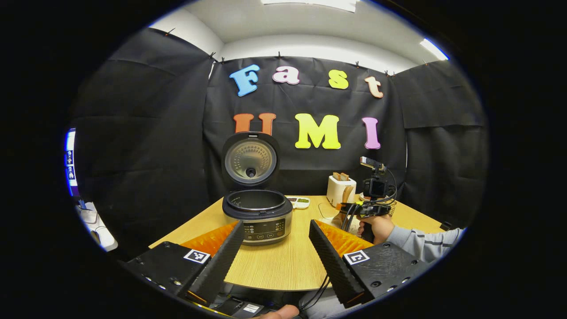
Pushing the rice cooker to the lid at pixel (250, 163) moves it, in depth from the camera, farther
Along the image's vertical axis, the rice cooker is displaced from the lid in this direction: down.
